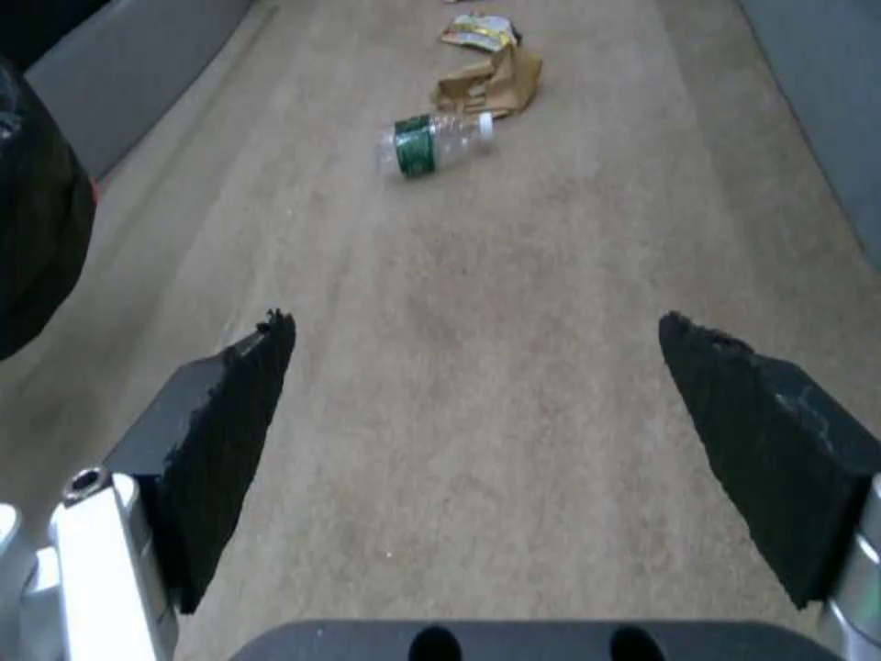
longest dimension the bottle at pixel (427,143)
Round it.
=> 18 centimetres.
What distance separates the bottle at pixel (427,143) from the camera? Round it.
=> 65 centimetres.
